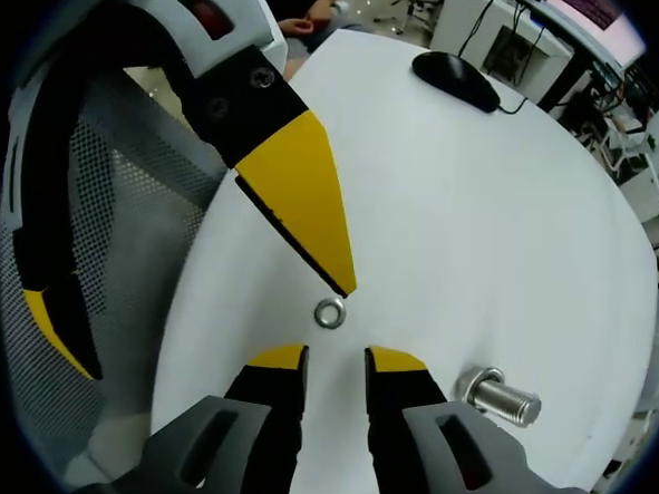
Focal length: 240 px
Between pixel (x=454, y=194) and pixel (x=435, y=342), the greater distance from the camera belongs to pixel (x=454, y=194).
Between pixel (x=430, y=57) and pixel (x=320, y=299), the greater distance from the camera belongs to pixel (x=430, y=57).
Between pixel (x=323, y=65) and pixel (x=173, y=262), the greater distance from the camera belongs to pixel (x=323, y=65).
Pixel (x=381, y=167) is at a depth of 0.17 m.
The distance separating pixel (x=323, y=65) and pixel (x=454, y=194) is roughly 0.20 m.
